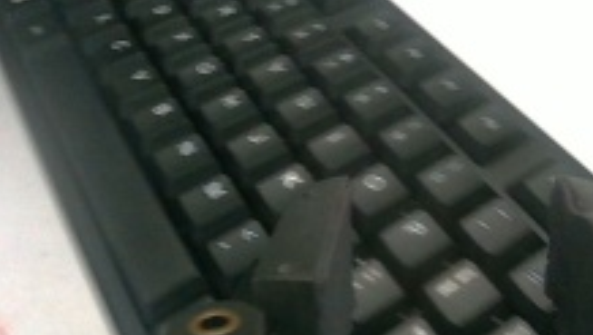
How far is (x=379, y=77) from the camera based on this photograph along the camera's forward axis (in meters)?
0.189

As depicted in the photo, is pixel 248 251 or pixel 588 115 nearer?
pixel 248 251

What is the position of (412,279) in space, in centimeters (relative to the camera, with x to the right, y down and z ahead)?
(2.9, 2.8, 14.3)

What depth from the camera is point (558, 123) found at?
0.639 ft

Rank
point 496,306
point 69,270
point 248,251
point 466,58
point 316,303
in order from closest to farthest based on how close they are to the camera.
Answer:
point 316,303, point 496,306, point 248,251, point 69,270, point 466,58

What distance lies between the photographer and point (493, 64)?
0.217 m

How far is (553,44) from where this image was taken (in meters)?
0.221

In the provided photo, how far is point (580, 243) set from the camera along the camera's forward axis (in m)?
0.082

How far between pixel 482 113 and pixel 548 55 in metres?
0.067

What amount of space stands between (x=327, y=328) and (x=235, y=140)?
0.109 m

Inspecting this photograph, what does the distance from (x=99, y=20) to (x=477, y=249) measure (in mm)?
159

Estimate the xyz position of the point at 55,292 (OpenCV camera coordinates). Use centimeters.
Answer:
(-6.7, 3.6, 17.9)

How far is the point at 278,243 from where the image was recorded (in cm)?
8.4

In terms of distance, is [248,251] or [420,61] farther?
[420,61]

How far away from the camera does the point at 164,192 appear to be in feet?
0.580

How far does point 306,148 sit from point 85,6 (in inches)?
4.40

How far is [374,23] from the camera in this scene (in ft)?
0.674

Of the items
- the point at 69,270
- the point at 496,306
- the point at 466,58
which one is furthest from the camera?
the point at 466,58

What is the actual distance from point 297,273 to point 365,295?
71 millimetres

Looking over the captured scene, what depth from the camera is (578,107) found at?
0.651 ft

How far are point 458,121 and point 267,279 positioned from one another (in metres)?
0.113

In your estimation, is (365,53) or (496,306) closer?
(496,306)

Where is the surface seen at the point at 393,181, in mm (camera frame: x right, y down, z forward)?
(27, 4, 161)
